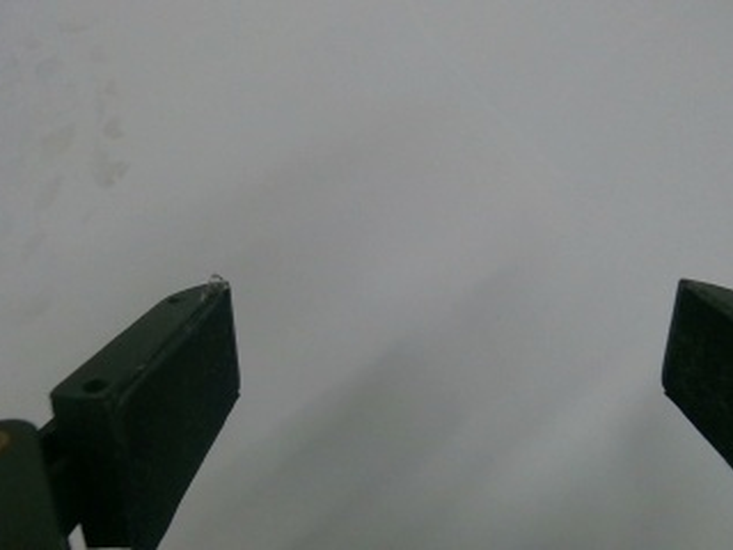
From the camera's viewpoint, the closer of point x=505, y=42 and point x=475, y=230 is point x=475, y=230.
Comparing how far point x=443, y=63 and point x=342, y=200 are from the camera, the nearer is point x=342, y=200.
Point x=12, y=79 lies at a distance from point x=582, y=310 of about 24 cm.
Point x=12, y=79 is at a depth of 22 cm.
